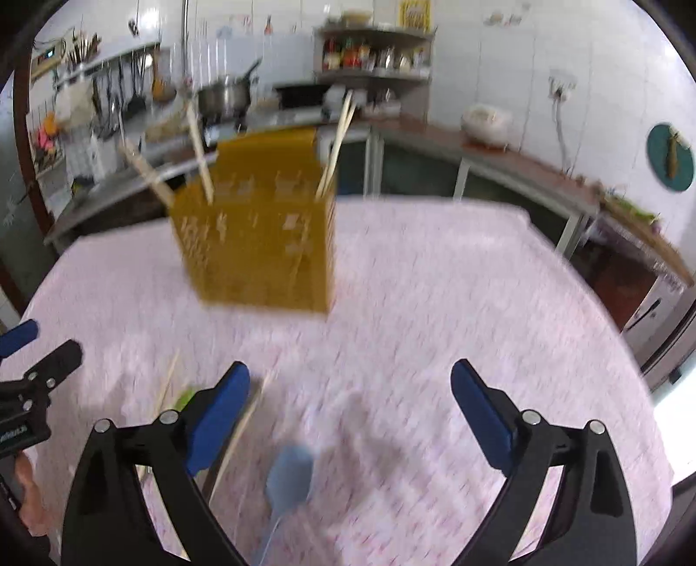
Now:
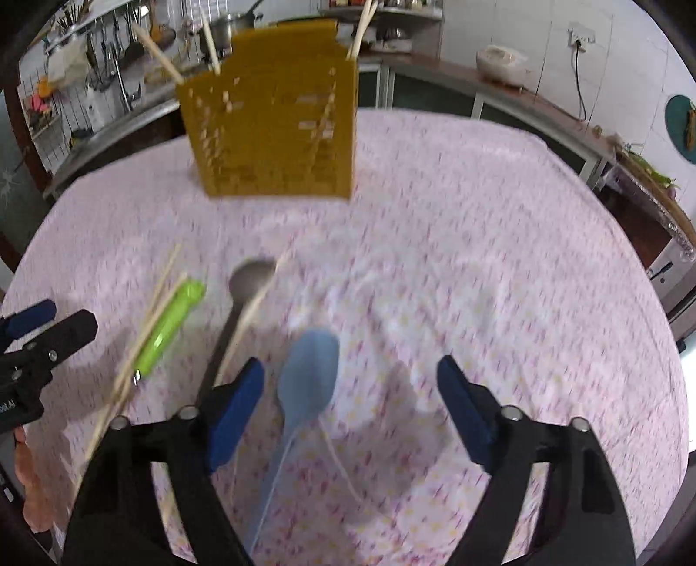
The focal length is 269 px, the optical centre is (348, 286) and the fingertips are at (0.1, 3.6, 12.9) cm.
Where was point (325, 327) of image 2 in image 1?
[303, 439]
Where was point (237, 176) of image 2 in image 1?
[227, 287]
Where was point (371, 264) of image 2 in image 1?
[343, 384]
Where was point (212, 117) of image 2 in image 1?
[202, 234]
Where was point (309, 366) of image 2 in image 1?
[290, 470]
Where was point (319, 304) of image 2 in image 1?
[298, 420]
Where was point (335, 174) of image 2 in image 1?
[313, 295]
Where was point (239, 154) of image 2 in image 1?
[227, 270]
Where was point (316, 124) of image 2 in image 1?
[294, 254]
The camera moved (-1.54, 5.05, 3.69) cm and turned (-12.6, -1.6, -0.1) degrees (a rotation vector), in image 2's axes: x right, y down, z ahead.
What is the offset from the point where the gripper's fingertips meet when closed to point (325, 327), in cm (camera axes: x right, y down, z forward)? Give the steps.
In image 1: (303, 439)
Lens distortion: too large to triangulate
Depth by eye ≈ 16.7 cm
Right of the camera = (x - centre x) * depth / focal length = (325 - 348) * 16.7 / 269 = -1.4 cm
Down from the camera = (y - centre y) * depth / focal length = (327 - 286) * 16.7 / 269 = 2.5 cm
From the fingertips = (right, down, depth) - fingertips = (-1.4, 2.5, 16.7) - (0.1, 3.6, 12.9) = (-1.5, -1.1, 3.8) cm
Would the fingertips close on that exact spot? no
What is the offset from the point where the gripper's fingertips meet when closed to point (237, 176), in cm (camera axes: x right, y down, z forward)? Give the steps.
In image 1: (227, 287)
Lens distortion: too large to triangulate
Depth by eye ≈ 22.2 cm
Right of the camera ≈ -10.4 cm
Down from the camera ≈ -10.3 cm
From the fingertips = (right, down, depth) - fingertips = (-10.4, -10.3, 22.2) - (0.1, 3.6, 12.9) = (-10.5, -13.9, 9.3) cm
Would the fingertips close on that exact spot? no
